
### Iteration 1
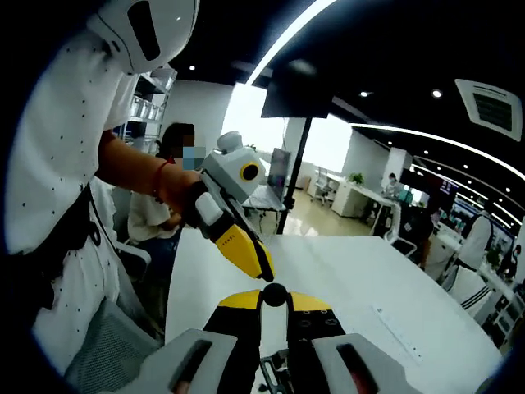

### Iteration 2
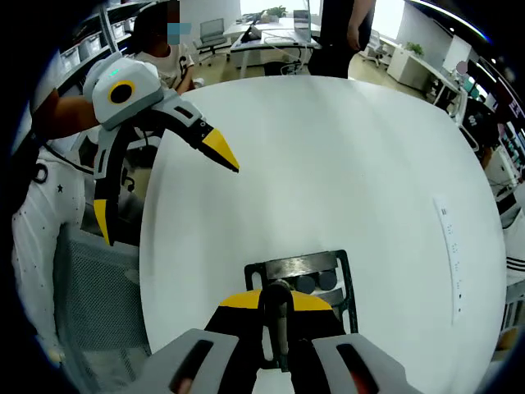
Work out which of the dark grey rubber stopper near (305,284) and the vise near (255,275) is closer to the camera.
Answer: The dark grey rubber stopper
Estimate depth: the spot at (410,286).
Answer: Roughly 0.6 feet
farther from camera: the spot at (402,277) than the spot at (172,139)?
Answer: No
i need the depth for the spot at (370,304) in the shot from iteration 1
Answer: Roughly 1.4 feet
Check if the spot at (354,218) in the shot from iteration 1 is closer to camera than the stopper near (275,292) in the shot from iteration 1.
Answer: No
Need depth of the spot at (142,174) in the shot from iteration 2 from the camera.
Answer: Roughly 2.3 feet
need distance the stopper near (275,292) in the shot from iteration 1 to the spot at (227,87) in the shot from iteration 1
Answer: Roughly 14.2 feet
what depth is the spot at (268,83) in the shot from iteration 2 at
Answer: Roughly 1.3 feet
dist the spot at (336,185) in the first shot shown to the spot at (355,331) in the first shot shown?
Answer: Roughly 13.4 feet
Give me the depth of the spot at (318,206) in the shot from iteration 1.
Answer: Roughly 13.0 feet
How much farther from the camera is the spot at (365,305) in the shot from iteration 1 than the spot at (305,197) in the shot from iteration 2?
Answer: 0.6 feet
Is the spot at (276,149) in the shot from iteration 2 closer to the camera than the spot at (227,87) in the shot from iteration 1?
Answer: Yes
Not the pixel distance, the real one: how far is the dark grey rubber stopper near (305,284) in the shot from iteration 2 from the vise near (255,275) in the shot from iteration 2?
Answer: Roughly 0.3 feet
